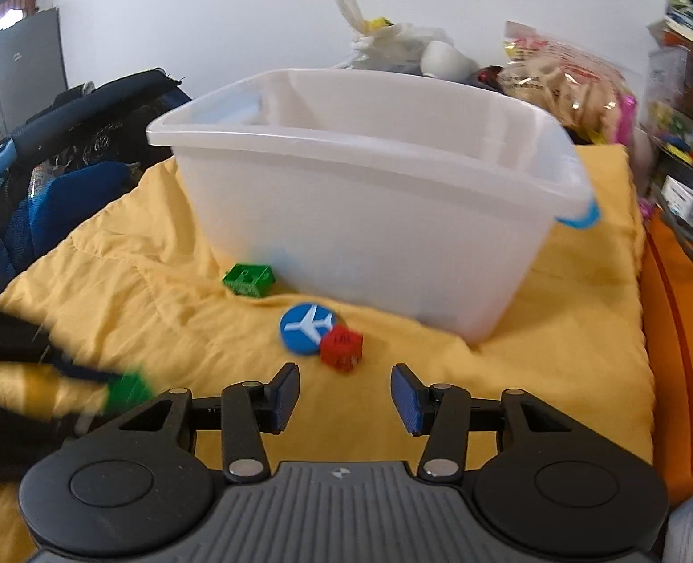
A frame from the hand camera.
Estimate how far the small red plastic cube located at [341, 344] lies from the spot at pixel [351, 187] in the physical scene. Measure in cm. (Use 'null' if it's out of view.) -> 9.2 cm
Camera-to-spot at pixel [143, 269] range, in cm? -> 26.0 cm
